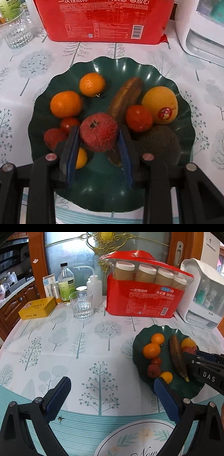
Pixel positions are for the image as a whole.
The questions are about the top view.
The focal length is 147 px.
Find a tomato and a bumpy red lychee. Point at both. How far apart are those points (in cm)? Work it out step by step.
Tomato: at (138, 118), depth ≈ 16.2 cm
Bumpy red lychee: at (99, 132), depth ≈ 10.6 cm
Offset across the image ≈ 4.5 cm
Depth offset = 16.2 - 10.6 = 5.6 cm
Straight-line distance = √(offset across the image² + depth offset²) = √(4.5² + 5.6²) = 7.2 cm
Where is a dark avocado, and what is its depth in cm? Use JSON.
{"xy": [160, 139], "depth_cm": 14.3}
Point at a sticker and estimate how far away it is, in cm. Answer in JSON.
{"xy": [165, 113], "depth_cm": 17.6}
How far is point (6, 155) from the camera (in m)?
0.188
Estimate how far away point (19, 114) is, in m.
0.229
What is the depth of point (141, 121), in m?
0.160
